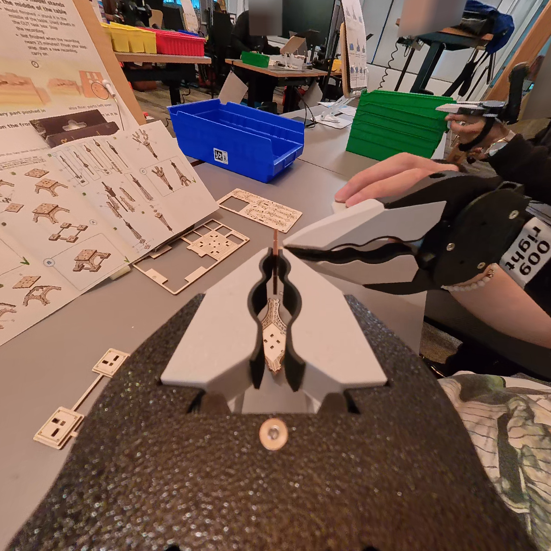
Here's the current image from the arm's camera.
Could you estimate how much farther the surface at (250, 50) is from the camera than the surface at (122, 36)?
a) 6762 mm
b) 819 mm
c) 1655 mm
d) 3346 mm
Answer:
c
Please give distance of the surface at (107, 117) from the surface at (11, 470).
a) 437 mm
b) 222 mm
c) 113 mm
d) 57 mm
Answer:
a
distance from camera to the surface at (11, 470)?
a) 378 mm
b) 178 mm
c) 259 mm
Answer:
b
